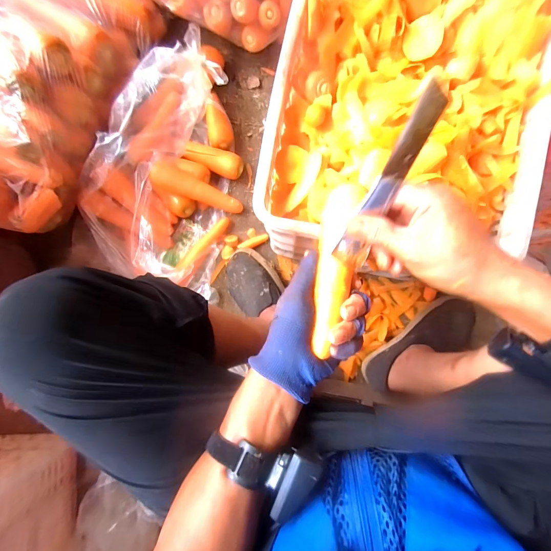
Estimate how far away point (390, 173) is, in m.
0.26
